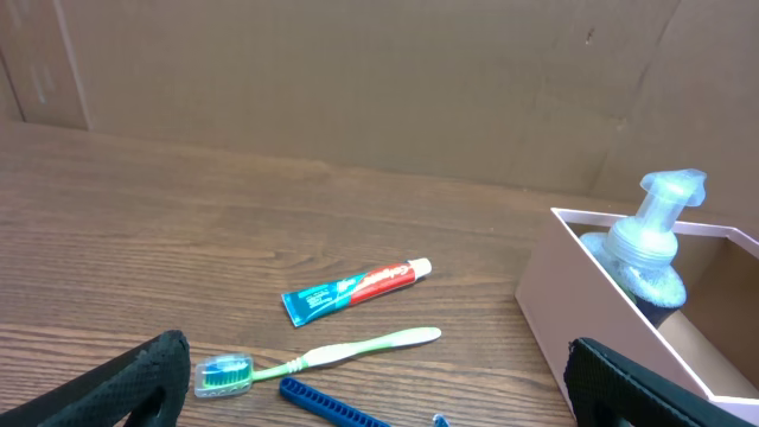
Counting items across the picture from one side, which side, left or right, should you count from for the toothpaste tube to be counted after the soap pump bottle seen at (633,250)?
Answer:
right
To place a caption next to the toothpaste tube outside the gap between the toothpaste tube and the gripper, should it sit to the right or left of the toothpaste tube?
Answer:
left
